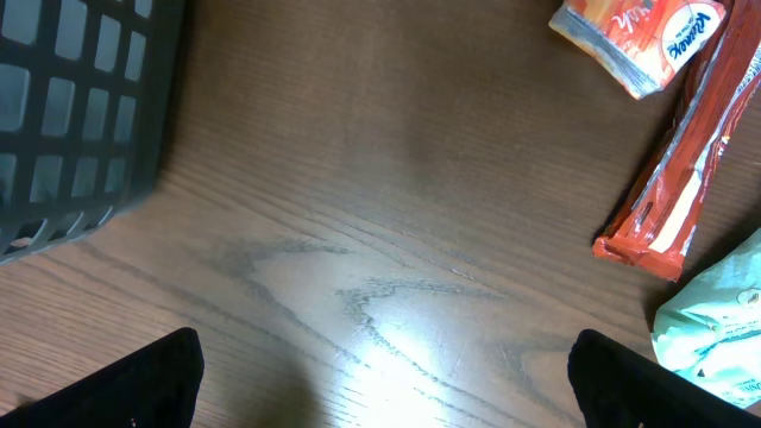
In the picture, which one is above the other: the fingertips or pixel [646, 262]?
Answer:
In the picture, pixel [646, 262] is above the fingertips.
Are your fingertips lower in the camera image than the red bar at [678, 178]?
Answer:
Yes.
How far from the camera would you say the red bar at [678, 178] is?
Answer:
Its depth is about 0.22 m.
